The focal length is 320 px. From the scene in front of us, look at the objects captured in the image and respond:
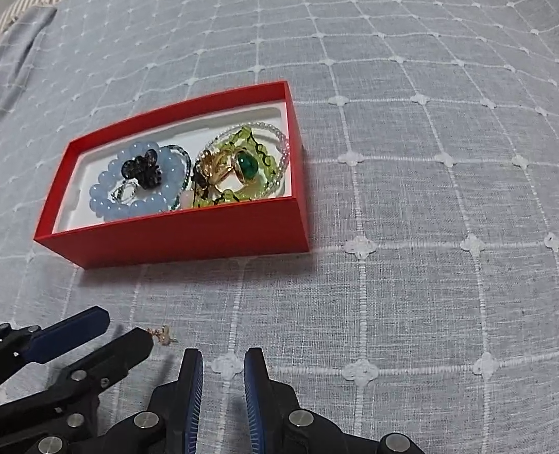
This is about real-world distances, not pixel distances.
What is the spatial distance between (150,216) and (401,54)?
298 mm

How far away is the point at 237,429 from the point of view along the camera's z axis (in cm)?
14.0

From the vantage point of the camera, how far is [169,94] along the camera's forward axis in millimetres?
314

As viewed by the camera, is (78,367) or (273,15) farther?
(273,15)

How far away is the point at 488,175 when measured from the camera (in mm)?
191

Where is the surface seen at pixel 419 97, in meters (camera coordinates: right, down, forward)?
(0.125, -0.116, 0.243)

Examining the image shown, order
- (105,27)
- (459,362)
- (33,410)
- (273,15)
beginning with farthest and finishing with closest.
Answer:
(105,27), (273,15), (459,362), (33,410)

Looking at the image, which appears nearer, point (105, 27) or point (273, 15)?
point (273, 15)

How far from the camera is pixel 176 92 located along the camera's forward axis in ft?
1.029

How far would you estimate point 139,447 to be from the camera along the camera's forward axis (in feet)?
0.181

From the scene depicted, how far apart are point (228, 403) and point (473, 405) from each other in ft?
0.440

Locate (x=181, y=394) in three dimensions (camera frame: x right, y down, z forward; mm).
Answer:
(-28, 49, 81)

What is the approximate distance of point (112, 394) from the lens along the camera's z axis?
0.521 ft

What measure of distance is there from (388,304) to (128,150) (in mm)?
195

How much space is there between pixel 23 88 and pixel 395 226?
34.06 inches

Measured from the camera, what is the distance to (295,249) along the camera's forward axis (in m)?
0.187

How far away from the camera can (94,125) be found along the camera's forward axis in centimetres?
32.6

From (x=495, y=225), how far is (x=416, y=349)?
9.8 centimetres

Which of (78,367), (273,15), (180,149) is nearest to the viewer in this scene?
(78,367)

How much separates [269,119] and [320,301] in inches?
4.49

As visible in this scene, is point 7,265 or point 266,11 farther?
point 266,11

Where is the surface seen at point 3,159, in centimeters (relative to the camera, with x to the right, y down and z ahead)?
(-45.5, -14.2, 38.1)

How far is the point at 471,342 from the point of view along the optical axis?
0.139 metres
